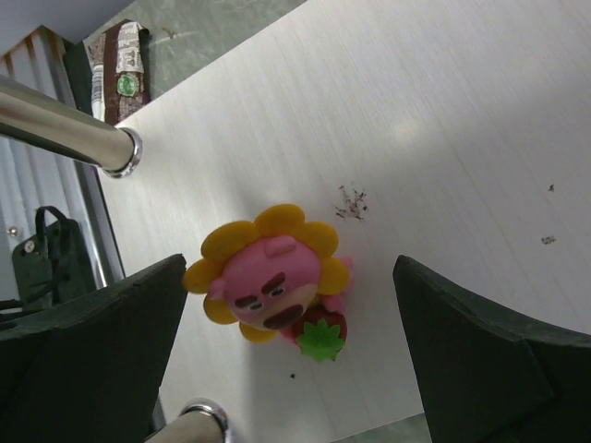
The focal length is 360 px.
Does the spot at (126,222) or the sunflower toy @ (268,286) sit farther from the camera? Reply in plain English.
The spot at (126,222) sits farther back.

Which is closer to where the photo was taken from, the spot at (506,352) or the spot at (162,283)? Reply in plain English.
The spot at (506,352), it seems.

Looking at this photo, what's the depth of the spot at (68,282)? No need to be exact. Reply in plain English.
Its depth is about 11 inches.

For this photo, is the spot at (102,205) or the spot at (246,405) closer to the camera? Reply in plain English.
The spot at (246,405) is closest.

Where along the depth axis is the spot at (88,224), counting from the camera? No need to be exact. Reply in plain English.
It's 12 inches away.

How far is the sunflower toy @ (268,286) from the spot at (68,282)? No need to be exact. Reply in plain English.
Close to 10 inches.

